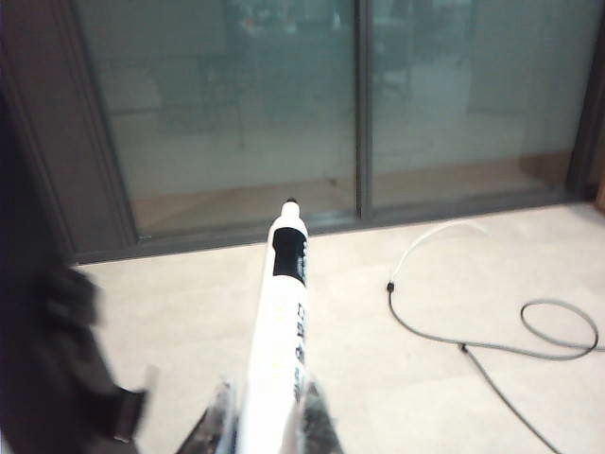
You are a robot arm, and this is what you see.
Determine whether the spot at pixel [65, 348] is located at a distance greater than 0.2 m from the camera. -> No.
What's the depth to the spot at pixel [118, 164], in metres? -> That's 1.681 m.
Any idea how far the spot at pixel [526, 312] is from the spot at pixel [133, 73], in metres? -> About 1.634 m apart.
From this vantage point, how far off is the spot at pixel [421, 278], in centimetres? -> Its depth is about 166.2 cm.
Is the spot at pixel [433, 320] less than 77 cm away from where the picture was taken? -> No.
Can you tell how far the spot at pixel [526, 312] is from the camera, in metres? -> 1.527 m from the camera.
